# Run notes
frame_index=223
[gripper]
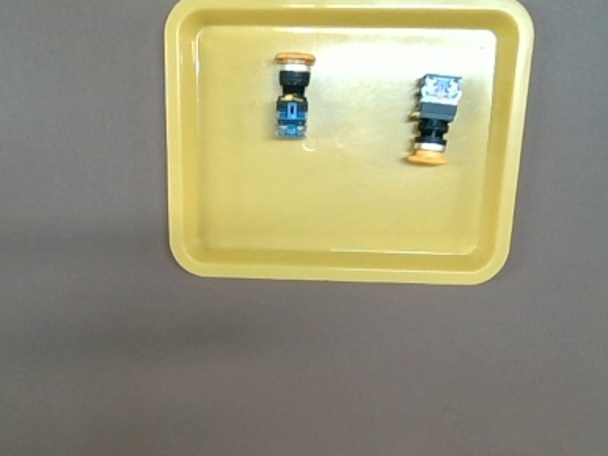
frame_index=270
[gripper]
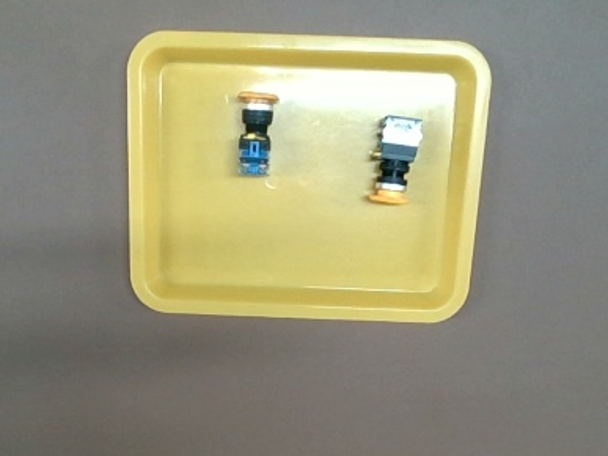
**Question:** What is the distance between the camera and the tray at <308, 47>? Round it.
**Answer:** about 57 cm

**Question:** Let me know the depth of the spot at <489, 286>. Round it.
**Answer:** about 62 cm

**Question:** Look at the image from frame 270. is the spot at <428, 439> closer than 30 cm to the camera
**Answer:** nope

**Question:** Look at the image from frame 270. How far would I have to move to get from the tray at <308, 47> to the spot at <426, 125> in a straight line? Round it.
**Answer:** about 13 cm

